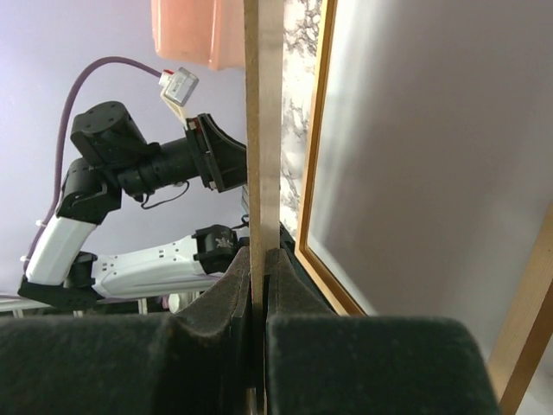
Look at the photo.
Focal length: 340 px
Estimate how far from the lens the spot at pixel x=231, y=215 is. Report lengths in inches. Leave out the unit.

38.1

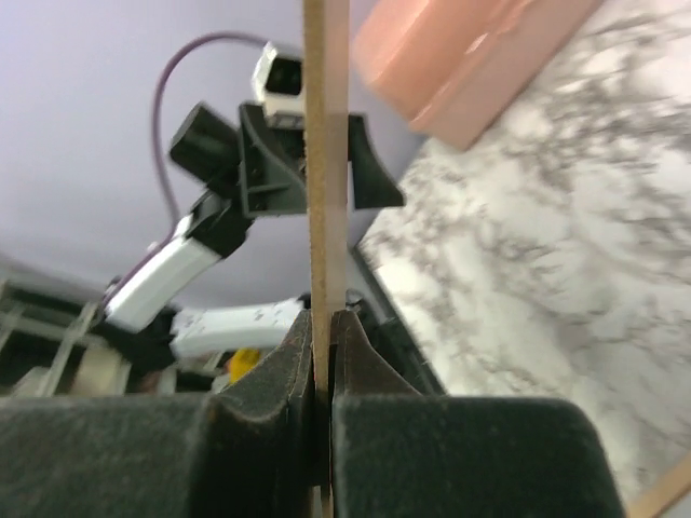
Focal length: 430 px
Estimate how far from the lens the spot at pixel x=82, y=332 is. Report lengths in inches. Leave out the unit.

100.3

